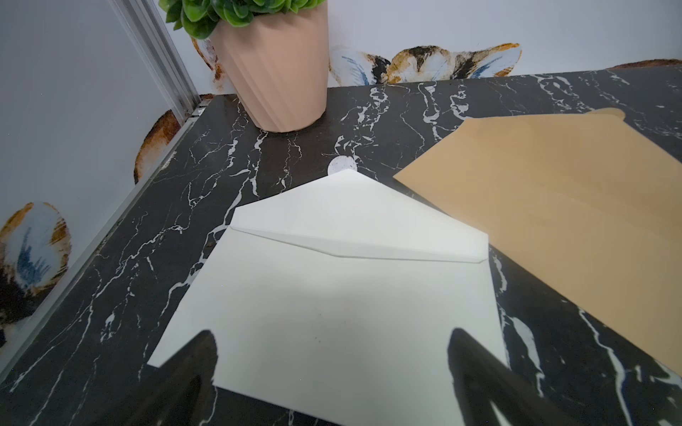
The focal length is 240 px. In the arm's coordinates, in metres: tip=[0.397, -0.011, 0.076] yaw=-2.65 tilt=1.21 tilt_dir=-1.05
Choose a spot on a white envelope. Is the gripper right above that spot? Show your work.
White envelope: at (342, 278)
Spot straight below the gripper: (342, 375)
Gap right in the image ≈ 0.001 m
Gap up in the image ≈ 0.057 m
Image right, in the arm's axes = (cos(yaw), sin(yaw)) = (cos(-2.65), sin(-2.65)) = (-0.882, -0.472)
Image up, in the arm's axes = (-sin(yaw), cos(yaw)) = (0.472, -0.882)
Move = gap right × image right + gap up × image up = 0.001 × (-0.882, -0.472) + 0.057 × (0.472, -0.882) = (0.026, -0.051) m
Target = tip + move = (0.397, -0.011) + (0.026, -0.051) = (0.423, -0.062) m
Length of the move = √(0.026² + (-0.051)²) = 0.057 m
Lined up (within 0.02 m)? 0.057 ≥ 0.02, so no
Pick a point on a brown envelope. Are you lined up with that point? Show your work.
Brown envelope: at (569, 188)
Spot straight below the gripper: (342, 375)
Gap right in the image ≈ 0.200 m
Gap up in the image ≈ 0.122 m
Image right, in the arm's axes = (cos(yaw), sin(yaw)) = (cos(-2.65), sin(-2.65)) = (-0.882, -0.472)
Image up, in the arm's axes = (-sin(yaw), cos(yaw)) = (0.472, -0.882)
Move = gap right × image right + gap up × image up = 0.200 × (-0.882, -0.472) + 0.122 × (0.472, -0.882) = (-0.119, -0.202) m
Target = tip + move = (0.397, -0.011) + (-0.119, -0.202) = (0.278, -0.213) m
Length of the move = √((-0.119)² + (-0.202)²) = 0.234 m
Lined up (within 0.02 m)? 0.234 ≥ 0.02, so no
